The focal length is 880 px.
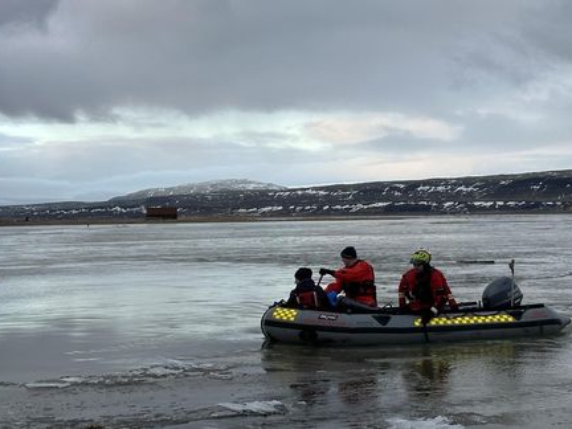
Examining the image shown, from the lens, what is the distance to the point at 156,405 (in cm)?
1087

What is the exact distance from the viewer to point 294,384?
12.2 meters

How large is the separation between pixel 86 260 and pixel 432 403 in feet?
108

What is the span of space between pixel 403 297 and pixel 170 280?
47.4 ft

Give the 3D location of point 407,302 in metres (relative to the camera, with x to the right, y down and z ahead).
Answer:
(2.23, 1.62, 16.29)

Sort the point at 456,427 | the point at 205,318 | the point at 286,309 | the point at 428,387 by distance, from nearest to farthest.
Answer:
the point at 456,427 → the point at 428,387 → the point at 286,309 → the point at 205,318

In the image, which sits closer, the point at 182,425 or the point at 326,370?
the point at 182,425

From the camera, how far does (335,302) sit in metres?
15.9

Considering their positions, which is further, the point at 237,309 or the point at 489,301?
the point at 237,309

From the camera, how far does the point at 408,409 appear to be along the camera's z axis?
34.3 feet

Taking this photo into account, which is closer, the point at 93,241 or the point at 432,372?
the point at 432,372

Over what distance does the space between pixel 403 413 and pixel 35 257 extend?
1460 inches

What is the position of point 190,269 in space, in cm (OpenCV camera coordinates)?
(-366, 210, 3377)

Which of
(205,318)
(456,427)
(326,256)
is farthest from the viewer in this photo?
(326,256)

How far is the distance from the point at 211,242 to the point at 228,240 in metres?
4.73

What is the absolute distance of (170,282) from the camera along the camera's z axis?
28.0m

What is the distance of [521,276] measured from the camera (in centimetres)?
2853

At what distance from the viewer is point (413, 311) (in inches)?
608

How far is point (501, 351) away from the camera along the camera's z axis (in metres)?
14.7

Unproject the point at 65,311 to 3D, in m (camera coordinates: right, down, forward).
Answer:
(-5.20, 2.30, 20.88)

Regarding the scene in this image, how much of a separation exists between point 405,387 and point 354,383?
746mm

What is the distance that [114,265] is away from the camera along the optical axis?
37.3 m

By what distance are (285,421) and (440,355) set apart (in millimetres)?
5072
